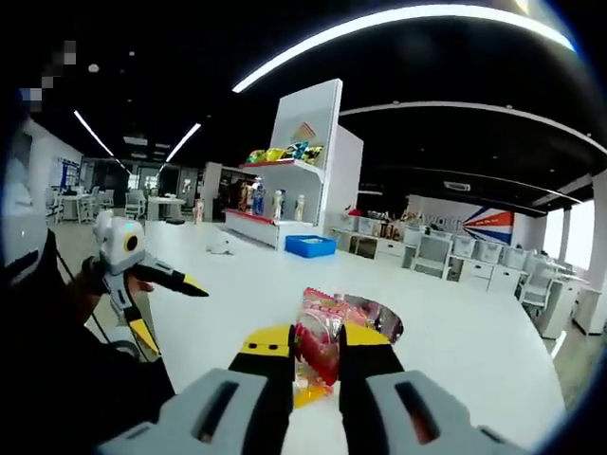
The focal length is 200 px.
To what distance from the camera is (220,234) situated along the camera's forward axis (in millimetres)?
1330

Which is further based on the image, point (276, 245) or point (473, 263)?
point (473, 263)

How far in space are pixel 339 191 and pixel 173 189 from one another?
6062mm

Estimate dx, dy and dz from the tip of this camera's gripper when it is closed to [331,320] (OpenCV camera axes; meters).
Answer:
(0.000, -0.002, -0.022)

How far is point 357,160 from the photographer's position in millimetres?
3706

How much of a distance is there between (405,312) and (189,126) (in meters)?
5.512

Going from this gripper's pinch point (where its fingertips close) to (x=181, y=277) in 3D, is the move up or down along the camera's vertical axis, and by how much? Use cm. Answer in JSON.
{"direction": "down", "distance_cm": 2.3}

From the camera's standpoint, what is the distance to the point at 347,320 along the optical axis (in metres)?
0.110

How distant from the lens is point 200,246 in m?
0.926

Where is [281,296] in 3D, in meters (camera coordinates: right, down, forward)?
(-0.094, 0.205, 0.575)

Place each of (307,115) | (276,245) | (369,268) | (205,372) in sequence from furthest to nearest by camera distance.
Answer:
(307,115)
(276,245)
(369,268)
(205,372)

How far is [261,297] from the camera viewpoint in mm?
543

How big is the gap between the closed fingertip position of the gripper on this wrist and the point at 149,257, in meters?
0.316

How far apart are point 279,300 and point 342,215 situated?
8.677 ft

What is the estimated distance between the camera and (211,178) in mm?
7358

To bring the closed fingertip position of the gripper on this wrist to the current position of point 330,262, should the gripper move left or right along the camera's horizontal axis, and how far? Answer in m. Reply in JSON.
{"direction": "right", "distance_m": 0.084}

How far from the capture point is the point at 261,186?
133.9cm

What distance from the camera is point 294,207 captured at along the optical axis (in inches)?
57.21

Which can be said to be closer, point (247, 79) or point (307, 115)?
point (307, 115)

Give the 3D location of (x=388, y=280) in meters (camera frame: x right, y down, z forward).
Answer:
(0.348, 0.238, 0.852)

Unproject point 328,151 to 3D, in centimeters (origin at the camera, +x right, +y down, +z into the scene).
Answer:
(11.4, -54.5, 133.7)

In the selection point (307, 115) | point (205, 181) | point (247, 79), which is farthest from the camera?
point (205, 181)

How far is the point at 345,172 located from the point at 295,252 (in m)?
2.697

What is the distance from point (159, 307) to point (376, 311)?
0.504m

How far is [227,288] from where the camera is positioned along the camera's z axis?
549mm

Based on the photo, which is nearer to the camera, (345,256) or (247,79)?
(345,256)

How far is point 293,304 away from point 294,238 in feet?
2.169
